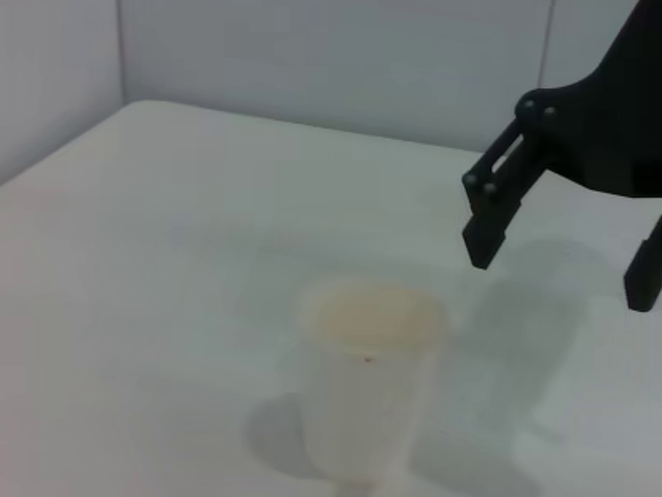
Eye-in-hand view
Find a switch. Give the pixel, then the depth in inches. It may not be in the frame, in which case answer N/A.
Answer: N/A
Estimate depth: pixel (102, 385).
Answer: around 20.4 in
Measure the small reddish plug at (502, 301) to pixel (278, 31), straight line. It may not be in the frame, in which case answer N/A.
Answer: N/A
Locate a paper cup and estimate the distance from the camera (inches). It may not be in the frame, in which case answer N/A.
Answer: (365, 380), 16.7 in
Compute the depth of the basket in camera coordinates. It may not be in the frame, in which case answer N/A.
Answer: N/A
Straight-line distance, pixel (558, 401) to pixel (204, 217)?
Answer: around 11.9 in
